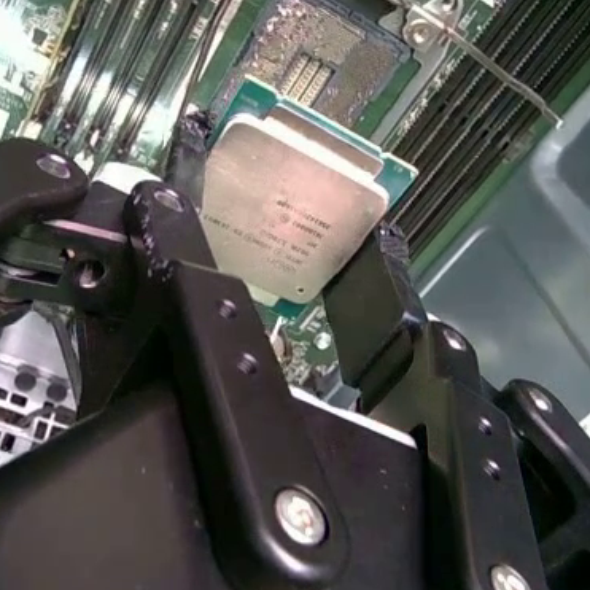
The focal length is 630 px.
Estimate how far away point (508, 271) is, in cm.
22.9
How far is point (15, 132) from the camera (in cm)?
23.6
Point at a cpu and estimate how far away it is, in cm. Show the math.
Position in the image: (295, 225)
Edge pixels: (208, 155), (362, 242)
Apparent span = √((362 - 208)² + (242 - 155)²) = 177 px
Actual span ≈ 4.2 cm
Depth = focal length · actual span / apparent span = 630 · 4.2 / 177 = 14.9 cm
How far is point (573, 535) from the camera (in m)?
0.096
